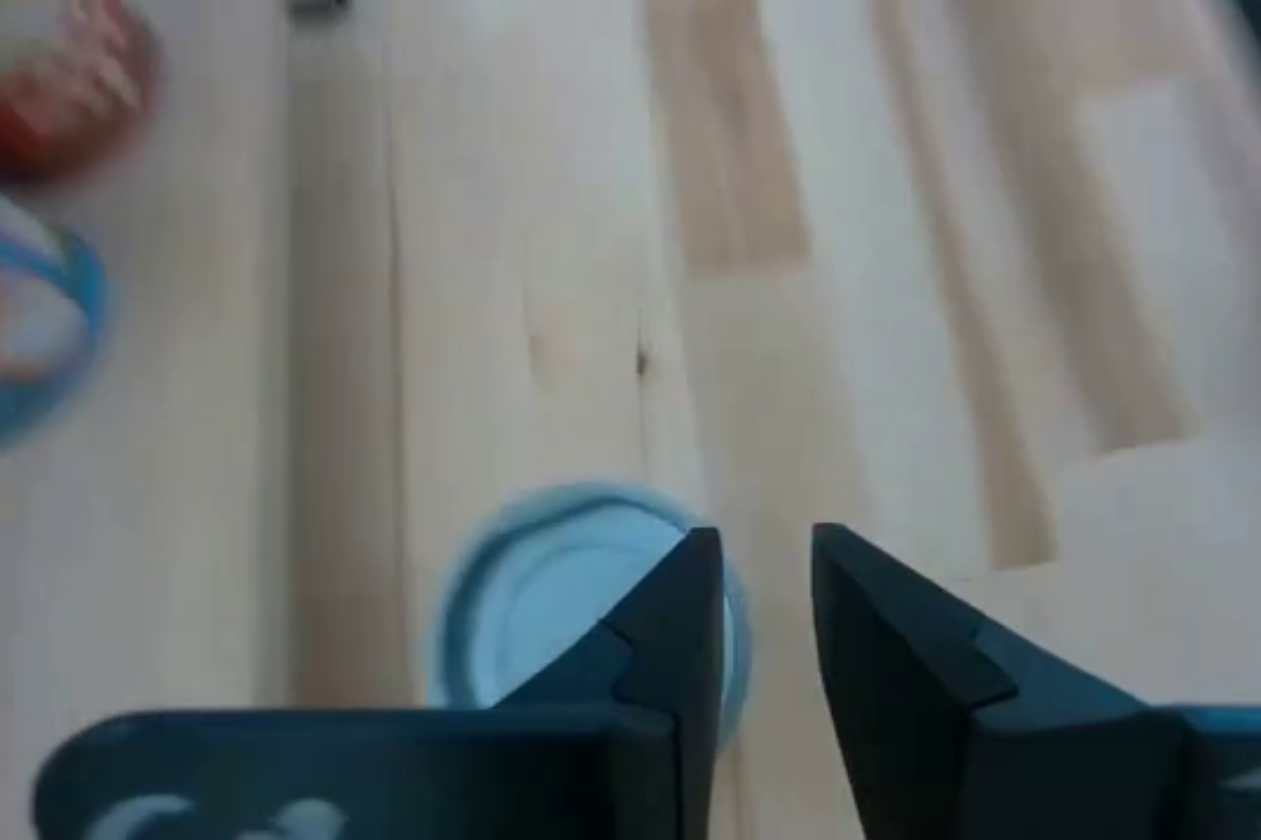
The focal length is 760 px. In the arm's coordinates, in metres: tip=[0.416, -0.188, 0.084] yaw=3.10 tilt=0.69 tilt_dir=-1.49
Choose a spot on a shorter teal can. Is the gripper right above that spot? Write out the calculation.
Shorter teal can: pixel (19, 269)
Where the gripper would land: (771, 618)
Offset right in the image ≈ -0.172 m
Offset up in the image ≈ 0.076 m
Image right, in the arm's axes = (cos(yaw), sin(yaw)) = (cos(3.10), sin(3.10)) = (-0.999, 0.042)
Image up, in the arm's axes = (-sin(yaw), cos(yaw)) = (-0.042, -0.999)
Move = offset right * image right + offset up * image up = -0.172 * (-0.999, 0.042) + 0.076 * (-0.042, -0.999) = (0.169, -0.083) m
New position = tip + move = (0.416, -0.188) + (0.169, -0.083) = (0.585, -0.271) m
Distance to move = sqrt(0.169^2 + (-0.083)^2) = 0.188 m
Lined up (within 0.02 m)? 0.188 >= 0.02, so no
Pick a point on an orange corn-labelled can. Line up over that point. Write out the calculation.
Orange corn-labelled can: pixel (45, 59)
Where the gripper would land: (771, 618)
Offset right in the image ≈ -0.188 m
Offset up in the image ≈ 0.142 m
Image right, in the arm's axes = (cos(yaw), sin(yaw)) = (cos(3.10), sin(3.10)) = (-0.999, 0.042)
Image up, in the arm's axes = (-sin(yaw), cos(yaw)) = (-0.042, -0.999)
Move = offset right * image right + offset up * image up = -0.188 * (-0.999, 0.042) + 0.142 * (-0.042, -0.999) = (0.182, -0.150) m
New position = tip + move = (0.416, -0.188) + (0.182, -0.150) = (0.598, -0.338) m
Distance to move = sqrt(0.182^2 + (-0.150)^2) = 0.236 m
Already lined up (within 0.02 m)? 0.236 >= 0.02, so no
